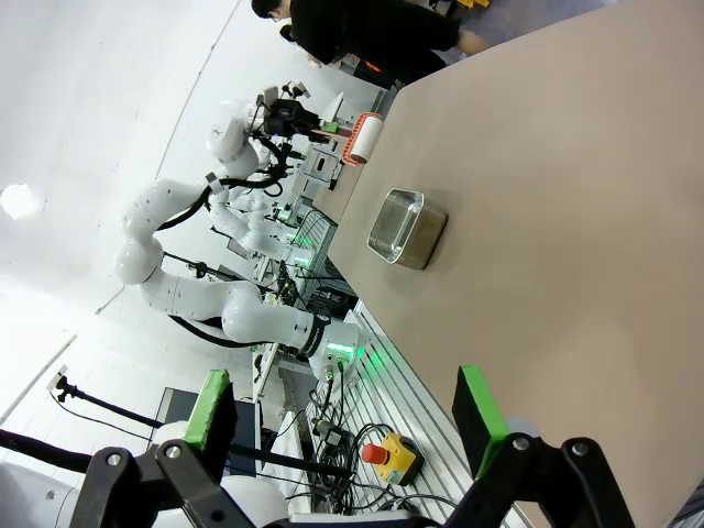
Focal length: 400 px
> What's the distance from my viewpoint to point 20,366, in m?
2.2
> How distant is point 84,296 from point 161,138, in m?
1.9
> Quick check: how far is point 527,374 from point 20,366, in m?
3.3
